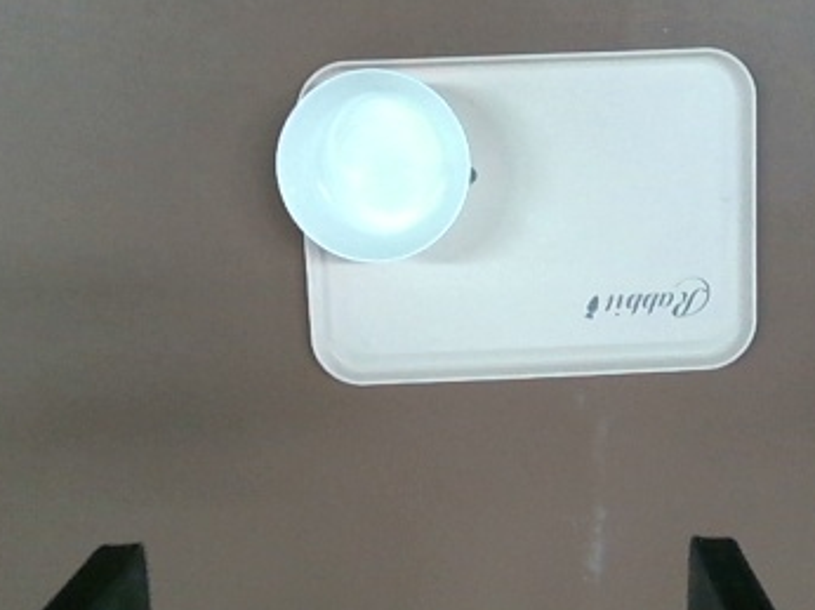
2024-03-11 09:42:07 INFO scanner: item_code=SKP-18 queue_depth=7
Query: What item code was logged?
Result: The logged item code is SKP-18.
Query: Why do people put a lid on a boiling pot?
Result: A lid traps heat and steam, so the water boils faster and uses less energy.
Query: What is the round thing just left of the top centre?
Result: It is a pale, light blue-white bowl.
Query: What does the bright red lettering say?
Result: The lettering isn't red but dark grey, and it appears to say "Rabbit" upside down.
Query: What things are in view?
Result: A pale bowl, an off-white tray with lettering, a brown surface and two dark gripper tips are in view.
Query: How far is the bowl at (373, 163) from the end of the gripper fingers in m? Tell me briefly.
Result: Something like 0.446 m.
